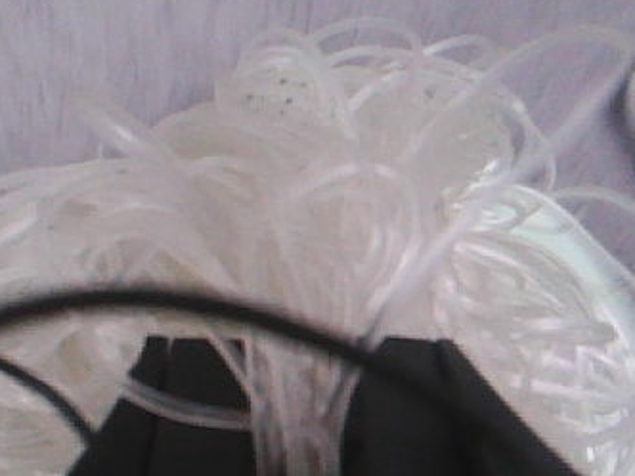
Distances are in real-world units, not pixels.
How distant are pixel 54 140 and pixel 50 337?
146 millimetres

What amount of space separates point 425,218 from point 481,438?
0.281 feet

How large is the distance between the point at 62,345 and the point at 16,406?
16 millimetres

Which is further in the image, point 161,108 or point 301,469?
point 161,108

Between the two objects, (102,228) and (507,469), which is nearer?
(507,469)

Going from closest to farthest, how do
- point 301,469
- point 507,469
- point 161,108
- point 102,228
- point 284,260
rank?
point 507,469
point 301,469
point 284,260
point 102,228
point 161,108

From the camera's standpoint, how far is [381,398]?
4.06 inches

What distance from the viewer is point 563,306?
19.6 centimetres

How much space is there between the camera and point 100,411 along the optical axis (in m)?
0.153

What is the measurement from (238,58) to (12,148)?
0.252ft

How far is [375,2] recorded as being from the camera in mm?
312

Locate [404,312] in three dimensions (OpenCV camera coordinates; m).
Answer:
(0.015, 0.013, 0.165)

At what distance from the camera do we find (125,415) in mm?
93

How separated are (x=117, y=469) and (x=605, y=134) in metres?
0.253

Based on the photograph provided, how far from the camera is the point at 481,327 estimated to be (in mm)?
185

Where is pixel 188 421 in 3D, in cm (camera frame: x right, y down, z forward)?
(-1.3, 1.8, 9.3)

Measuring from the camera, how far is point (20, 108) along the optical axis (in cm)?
29.3

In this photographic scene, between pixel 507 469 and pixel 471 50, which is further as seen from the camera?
pixel 471 50

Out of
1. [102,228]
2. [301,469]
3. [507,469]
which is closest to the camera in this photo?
[507,469]

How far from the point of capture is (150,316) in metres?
0.152

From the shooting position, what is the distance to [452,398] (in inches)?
3.95

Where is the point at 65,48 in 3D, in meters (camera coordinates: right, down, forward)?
(-0.081, -0.061, 0.299)

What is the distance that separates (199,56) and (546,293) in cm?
15.5
